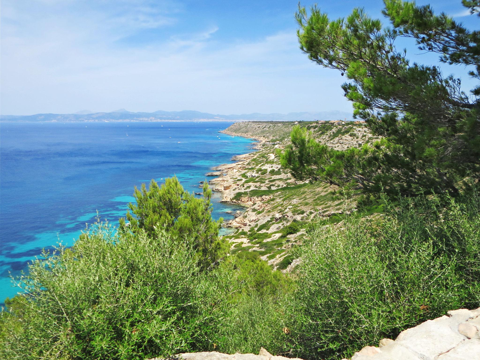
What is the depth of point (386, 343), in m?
5.29
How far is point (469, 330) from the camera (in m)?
4.76
